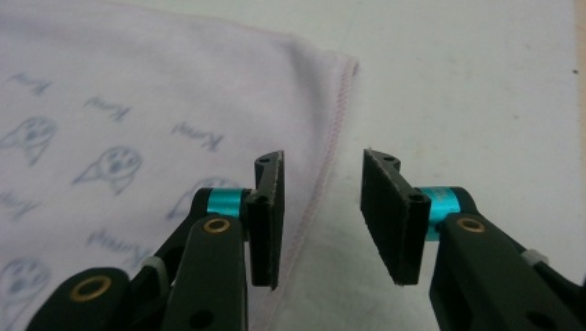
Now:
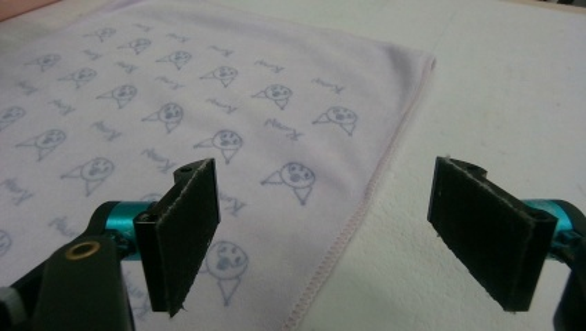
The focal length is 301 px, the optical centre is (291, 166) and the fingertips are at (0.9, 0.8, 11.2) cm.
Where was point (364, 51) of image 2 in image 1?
[254, 56]
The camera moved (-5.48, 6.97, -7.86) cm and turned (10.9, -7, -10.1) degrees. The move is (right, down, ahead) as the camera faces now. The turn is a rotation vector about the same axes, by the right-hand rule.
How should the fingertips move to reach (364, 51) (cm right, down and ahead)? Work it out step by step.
In image 1: (254, 56)
Lens distortion: small
With the camera's turn undone = (254, 56) rotated by (-10.9, 7, 10.1) degrees = (306, 116)
Parallax in y = 116 - 51 = 65 px
Pixels from centre = 116 - 166 = -50 px
Depth = (focal length * move down - pixels from centre * move ahead) / parallax = (301 * 6.97 - (-50) * (-7.86)) / 65 = (2097.97 - 393) / 65 = 1704.97 / 65 = 26.2 cm
Right of the camera = (x - centre x) * depth / focal length = (364 - 291) * 26.2 / 301 = 6.4 cm
Down from the camera = (y - centre y) * depth / focal length = (51 - 166) * 26.2 / 301 = -10.0 cm
Offset = (right, down, depth) - fingertips = (6.4, -10.0, 26.2) - (0.9, 0.8, 11.2) = (5.5, -10.8, 15.0) cm
Would the fingertips close on that exact spot? no
